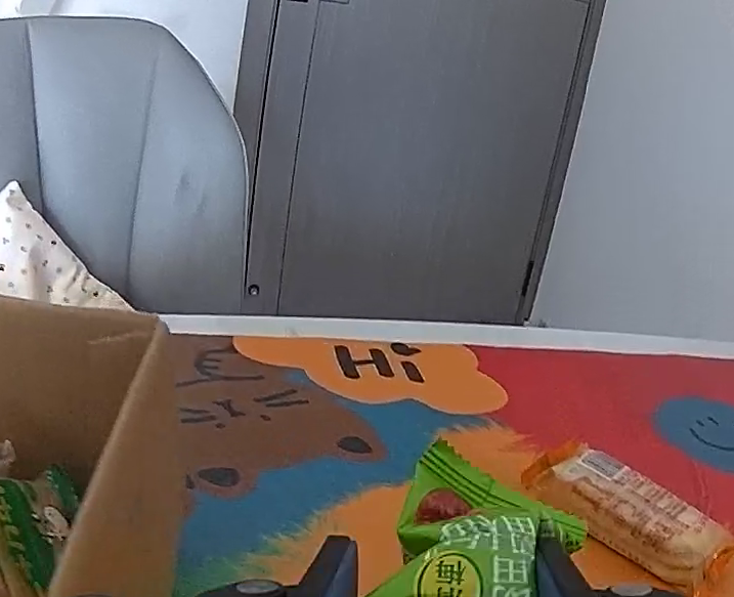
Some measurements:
- For my depth test, please say which of pixel (24, 282) and pixel (529, 123) is the farther object.
(A) pixel (529, 123) (B) pixel (24, 282)
- A
- How much further from the camera does pixel (588, 156) appear to be than pixel (25, 561)?
(A) 2.8 ft (B) 5.4 ft
- B
- Distance from camera: which is greater, pixel (267, 197) or pixel (206, 209)?
(A) pixel (206, 209) (B) pixel (267, 197)
- B
- Looking at this photo, what's the depth of pixel (603, 160)?
(A) 8.8 ft (B) 5.8 ft
- B
- How far is pixel (267, 197) from pixel (588, 156)?
(A) 1.4 ft (B) 2.6 ft (C) 5.0 ft
- B
